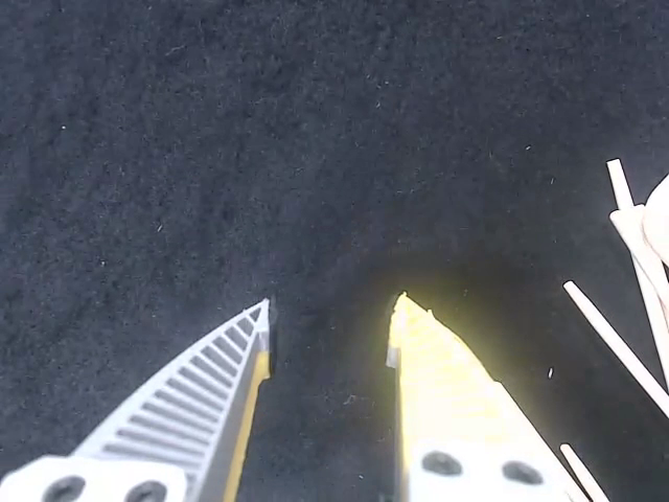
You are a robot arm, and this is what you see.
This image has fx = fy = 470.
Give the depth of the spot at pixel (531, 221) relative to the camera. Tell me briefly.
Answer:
It's roughly 20.2 centimeters from the lens.
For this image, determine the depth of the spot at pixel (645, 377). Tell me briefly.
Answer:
Close to 20.4 centimeters.
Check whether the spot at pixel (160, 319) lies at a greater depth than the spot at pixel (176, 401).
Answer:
yes
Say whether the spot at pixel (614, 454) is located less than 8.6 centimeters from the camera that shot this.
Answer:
no
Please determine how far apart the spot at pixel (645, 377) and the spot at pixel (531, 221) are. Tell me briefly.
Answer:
Best guess: 8.4 centimeters.
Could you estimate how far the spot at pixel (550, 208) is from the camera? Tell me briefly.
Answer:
20.2 centimeters, roughly.
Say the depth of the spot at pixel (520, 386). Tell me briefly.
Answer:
20.3 centimeters.
